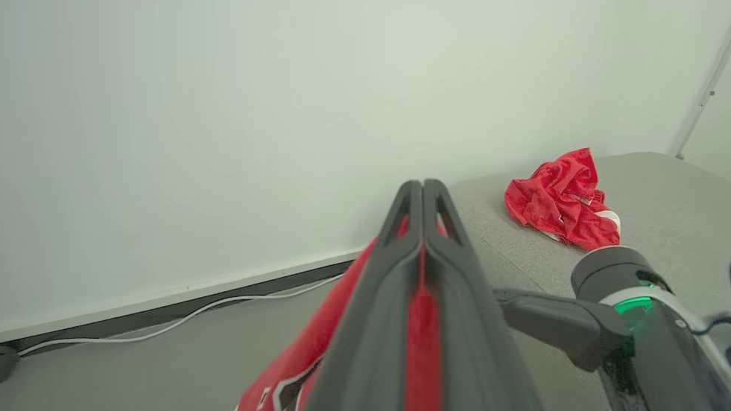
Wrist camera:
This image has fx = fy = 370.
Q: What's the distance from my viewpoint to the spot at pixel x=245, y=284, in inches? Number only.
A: 29.3
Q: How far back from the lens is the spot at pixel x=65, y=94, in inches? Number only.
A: 17.9
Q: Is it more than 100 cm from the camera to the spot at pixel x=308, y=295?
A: nope
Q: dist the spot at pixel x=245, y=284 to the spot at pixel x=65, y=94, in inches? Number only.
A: 16.7
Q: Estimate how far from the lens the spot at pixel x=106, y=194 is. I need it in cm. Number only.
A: 54.3
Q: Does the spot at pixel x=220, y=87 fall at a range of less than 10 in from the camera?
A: nope
